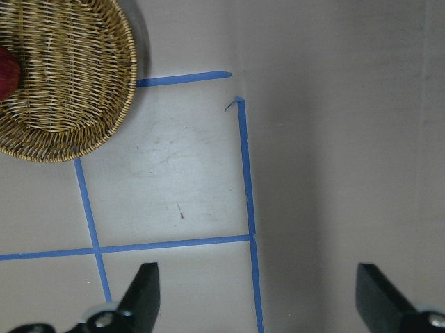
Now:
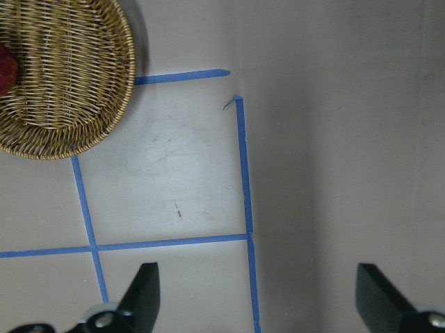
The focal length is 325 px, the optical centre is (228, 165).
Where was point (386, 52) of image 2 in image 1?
[388, 52]
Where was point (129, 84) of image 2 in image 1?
[131, 86]
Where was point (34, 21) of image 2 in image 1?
[36, 24]
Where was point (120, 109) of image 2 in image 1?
[122, 112]
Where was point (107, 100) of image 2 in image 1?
[109, 102]
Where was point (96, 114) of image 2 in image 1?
[99, 117]
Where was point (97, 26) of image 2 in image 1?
[99, 29]
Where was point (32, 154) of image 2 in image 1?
[35, 157]
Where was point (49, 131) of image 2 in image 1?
[52, 134]
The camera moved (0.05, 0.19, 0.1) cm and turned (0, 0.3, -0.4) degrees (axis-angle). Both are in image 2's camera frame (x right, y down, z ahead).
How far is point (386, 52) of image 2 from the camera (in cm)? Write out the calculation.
In image 1: (388, 52)
Lens distortion: small
Corrected for the turn = (388, 52) rotated by (0, -0.3, 0.4) degrees = (387, 53)
Parallax in x = 387 - 386 = 1 px, too small to triangulate
Depth by eye ~ 41.2 cm
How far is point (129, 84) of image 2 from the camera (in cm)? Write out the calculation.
In image 1: (131, 86)
Lens distortion: small
Corrected for the turn = (131, 86) rotated by (0, -0.3, 0.4) degrees = (130, 85)
Parallax in x = 130 - 129 = 1 px, too small to triangulate
Depth by eye ~ 39.3 cm
